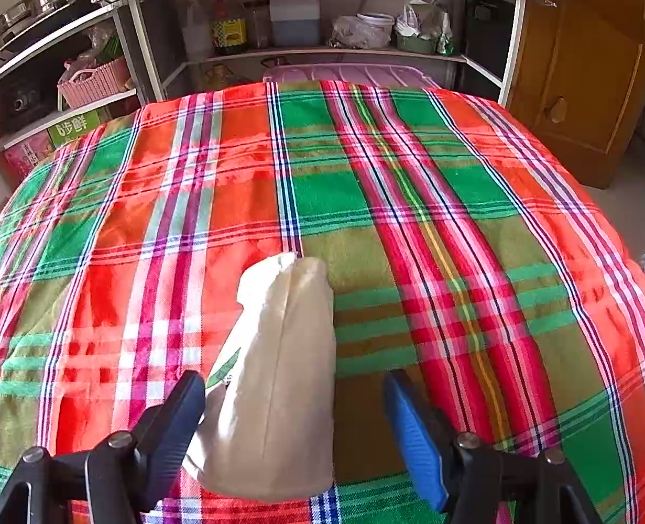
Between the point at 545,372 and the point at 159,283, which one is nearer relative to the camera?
the point at 545,372

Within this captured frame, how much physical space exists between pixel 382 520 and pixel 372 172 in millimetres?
198

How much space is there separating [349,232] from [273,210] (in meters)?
0.05

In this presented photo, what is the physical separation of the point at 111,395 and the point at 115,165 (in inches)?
8.15

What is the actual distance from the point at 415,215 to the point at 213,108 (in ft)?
0.67

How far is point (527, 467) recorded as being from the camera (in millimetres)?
61

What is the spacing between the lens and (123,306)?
0.14m

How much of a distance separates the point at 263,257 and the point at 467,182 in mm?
152

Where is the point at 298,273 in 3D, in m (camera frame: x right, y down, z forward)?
(-0.008, 0.004, 0.112)

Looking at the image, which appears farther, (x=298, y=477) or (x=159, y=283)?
(x=159, y=283)

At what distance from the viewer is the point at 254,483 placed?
7.8 centimetres

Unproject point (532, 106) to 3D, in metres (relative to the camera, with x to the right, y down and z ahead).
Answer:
(0.778, -0.583, 0.899)

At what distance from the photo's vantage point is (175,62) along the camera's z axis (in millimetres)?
800

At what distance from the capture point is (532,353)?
0.424 feet

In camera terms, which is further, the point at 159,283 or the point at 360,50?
the point at 360,50

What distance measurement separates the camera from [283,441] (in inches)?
3.35

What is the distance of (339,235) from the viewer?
0.574 feet

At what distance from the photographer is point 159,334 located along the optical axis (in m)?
0.14

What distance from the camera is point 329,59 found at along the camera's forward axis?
95.4cm

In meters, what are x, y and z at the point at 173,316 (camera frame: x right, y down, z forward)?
(-0.071, 0.025, 0.142)

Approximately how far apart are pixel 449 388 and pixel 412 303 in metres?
0.04

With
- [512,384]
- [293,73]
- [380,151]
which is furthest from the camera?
[293,73]

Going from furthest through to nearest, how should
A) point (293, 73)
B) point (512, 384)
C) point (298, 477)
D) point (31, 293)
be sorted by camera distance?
point (293, 73), point (31, 293), point (512, 384), point (298, 477)
